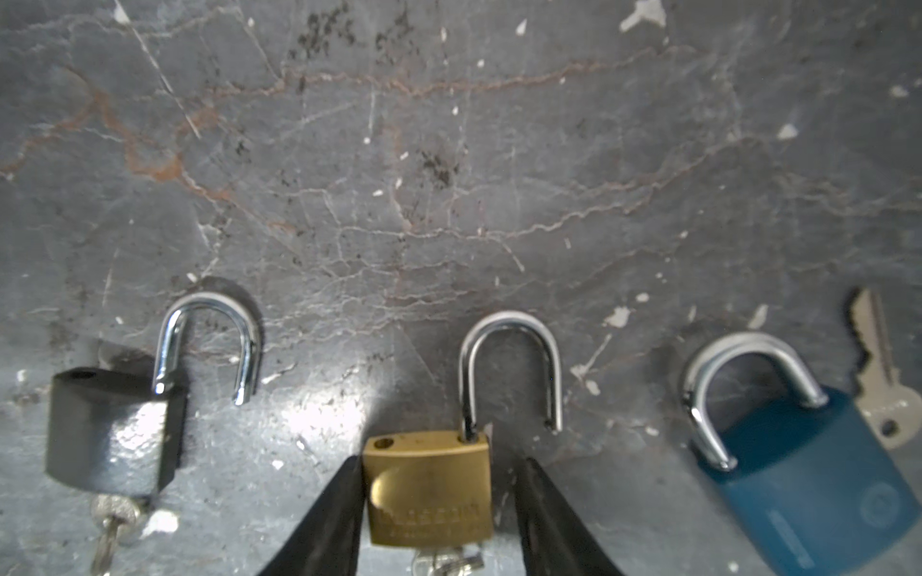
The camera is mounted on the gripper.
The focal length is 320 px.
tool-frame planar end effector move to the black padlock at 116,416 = left by 8.8 cm, up by 1.8 cm
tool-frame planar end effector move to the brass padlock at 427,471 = left by 0.2 cm, up by 0.7 cm
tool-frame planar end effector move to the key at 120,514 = left by 9.7 cm, down by 1.5 cm
